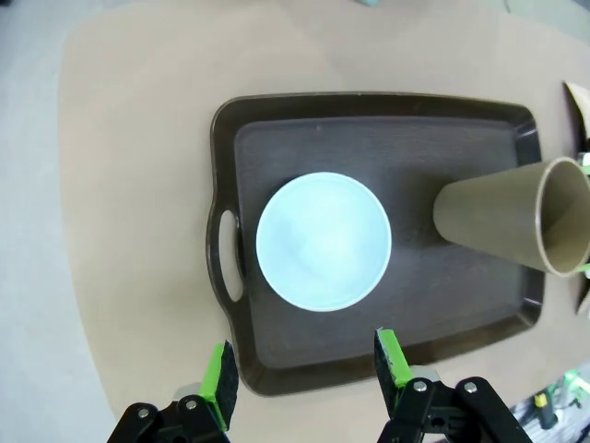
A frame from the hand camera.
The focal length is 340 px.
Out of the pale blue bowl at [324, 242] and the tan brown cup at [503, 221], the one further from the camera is the pale blue bowl.
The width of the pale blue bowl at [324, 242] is 11.4 cm.
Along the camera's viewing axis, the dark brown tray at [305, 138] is 32.0 cm out.
